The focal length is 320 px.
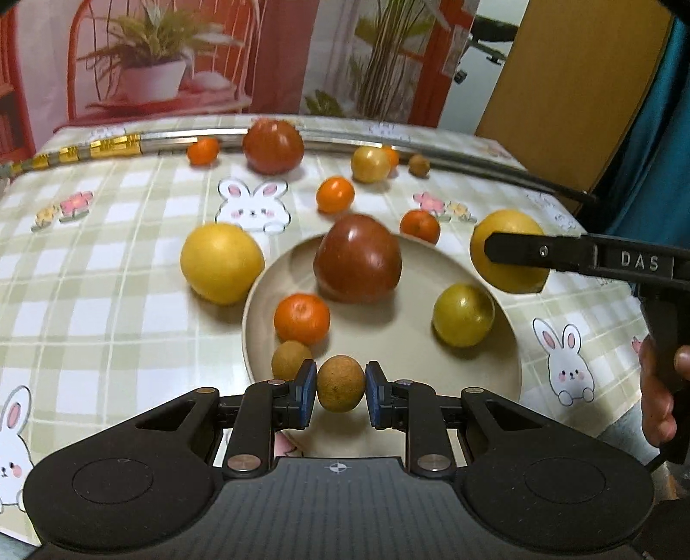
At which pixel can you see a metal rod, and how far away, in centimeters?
(327, 139), 36.9 centimeters

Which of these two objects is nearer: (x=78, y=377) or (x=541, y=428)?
(x=541, y=428)

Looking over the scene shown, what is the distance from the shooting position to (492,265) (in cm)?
17.5

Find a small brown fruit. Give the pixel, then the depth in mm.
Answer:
(340, 383), 141 mm

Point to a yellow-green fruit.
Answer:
(462, 315)

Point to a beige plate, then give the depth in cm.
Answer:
(502, 370), 21.0 cm

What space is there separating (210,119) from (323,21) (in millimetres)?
334

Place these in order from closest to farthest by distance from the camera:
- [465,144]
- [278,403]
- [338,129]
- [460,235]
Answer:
[278,403] < [460,235] < [338,129] < [465,144]

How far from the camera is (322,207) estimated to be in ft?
0.97

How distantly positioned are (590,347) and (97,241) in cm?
49.7

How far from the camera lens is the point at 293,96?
613 millimetres

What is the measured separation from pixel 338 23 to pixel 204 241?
2.003 feet

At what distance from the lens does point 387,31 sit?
0.53 meters

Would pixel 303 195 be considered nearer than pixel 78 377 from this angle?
No

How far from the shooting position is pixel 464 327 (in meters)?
0.20

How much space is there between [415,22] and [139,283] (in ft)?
2.43

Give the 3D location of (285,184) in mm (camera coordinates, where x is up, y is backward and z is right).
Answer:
(113, -326, -56)

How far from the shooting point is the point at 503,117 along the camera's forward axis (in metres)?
0.58

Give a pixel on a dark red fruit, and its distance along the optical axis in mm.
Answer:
(357, 258), 197 mm

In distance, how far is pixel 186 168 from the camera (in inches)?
12.39

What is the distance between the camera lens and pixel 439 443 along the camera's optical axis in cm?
6.9

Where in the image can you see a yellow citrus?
[221, 262]

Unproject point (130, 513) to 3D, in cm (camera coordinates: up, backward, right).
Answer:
(-3.8, -3.6, -3.6)
